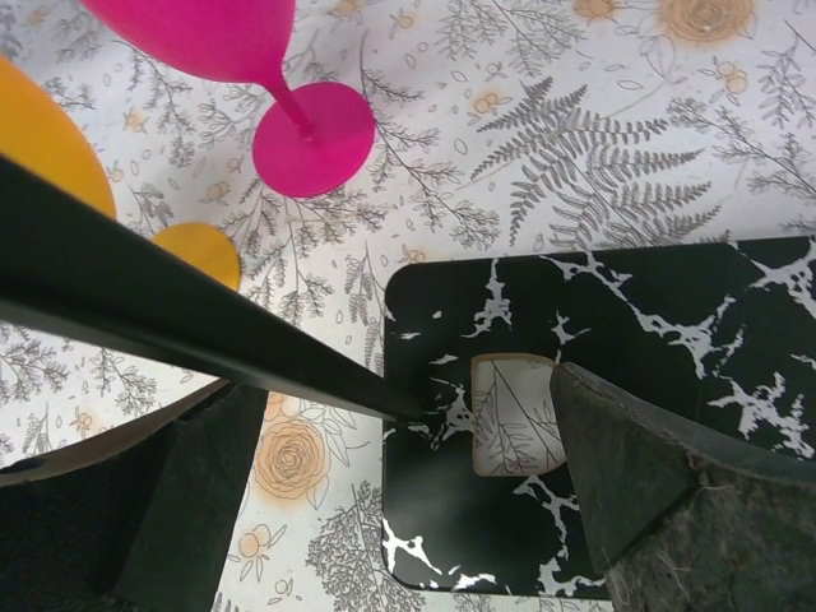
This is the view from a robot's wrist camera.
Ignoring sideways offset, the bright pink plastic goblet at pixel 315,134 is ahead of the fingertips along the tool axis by 7.0in.
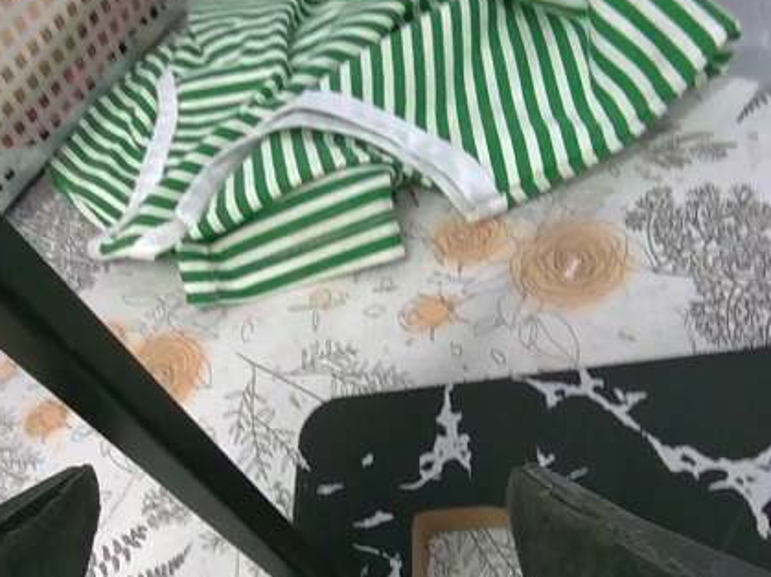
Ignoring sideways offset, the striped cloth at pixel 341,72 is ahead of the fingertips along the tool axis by 9.3in.
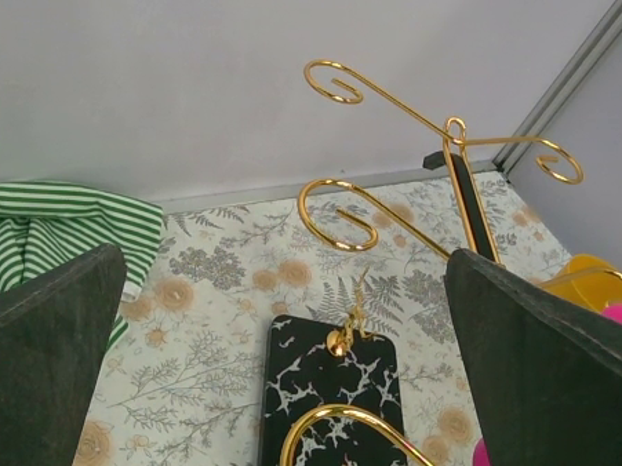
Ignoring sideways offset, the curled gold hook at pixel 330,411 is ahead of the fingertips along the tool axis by 3.2in.
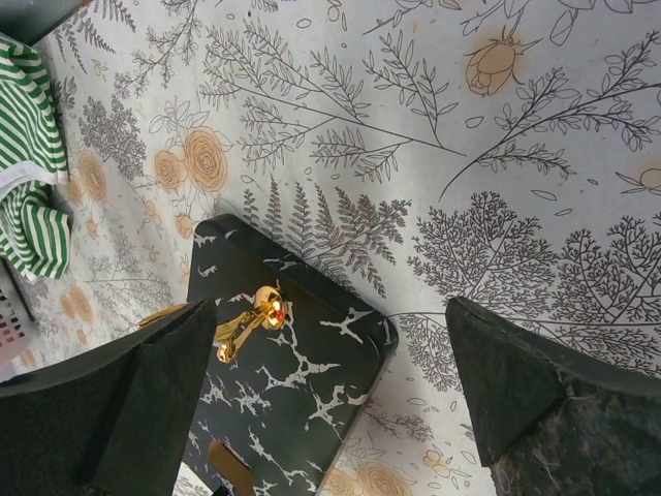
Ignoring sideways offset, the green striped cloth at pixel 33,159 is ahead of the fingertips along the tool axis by 8.2in.
